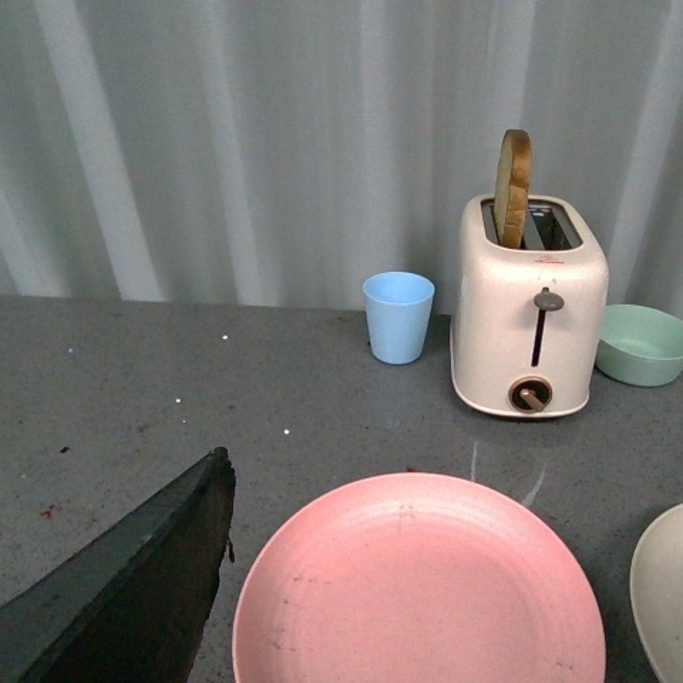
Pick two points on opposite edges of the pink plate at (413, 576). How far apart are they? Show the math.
Real size ≈ 22.8 cm
Opposite edges: (246, 577), (585, 577)
Apparent size = 585 - 246 = 339 px
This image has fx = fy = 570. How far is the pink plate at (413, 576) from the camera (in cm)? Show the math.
Distance from the camera = focal length * real size / apparent size = 570 * 22.8 / 339 = 38.3 cm
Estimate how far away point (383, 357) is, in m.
0.642
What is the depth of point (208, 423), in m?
0.544
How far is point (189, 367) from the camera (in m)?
0.621
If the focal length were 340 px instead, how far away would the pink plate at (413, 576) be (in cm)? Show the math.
Distance from the camera = focal length * real size / apparent size = 340 * 22.8 / 339 = 22.9 cm
